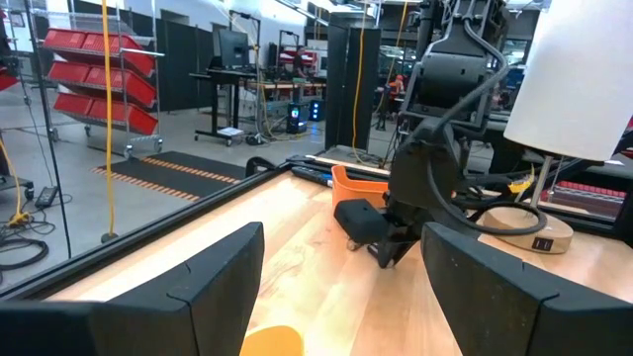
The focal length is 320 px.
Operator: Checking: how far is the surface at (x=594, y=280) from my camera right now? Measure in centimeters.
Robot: 47.6 cm
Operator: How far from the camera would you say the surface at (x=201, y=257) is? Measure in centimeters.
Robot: 7.6 cm
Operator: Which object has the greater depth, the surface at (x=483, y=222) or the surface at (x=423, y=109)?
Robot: the surface at (x=483, y=222)
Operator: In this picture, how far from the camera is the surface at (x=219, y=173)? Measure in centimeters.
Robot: 363.5 cm
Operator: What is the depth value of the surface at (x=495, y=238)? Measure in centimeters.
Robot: 58.5 cm
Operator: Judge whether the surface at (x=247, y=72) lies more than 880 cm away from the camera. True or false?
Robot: false
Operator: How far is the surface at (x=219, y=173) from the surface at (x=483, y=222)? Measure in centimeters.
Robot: 334.3 cm
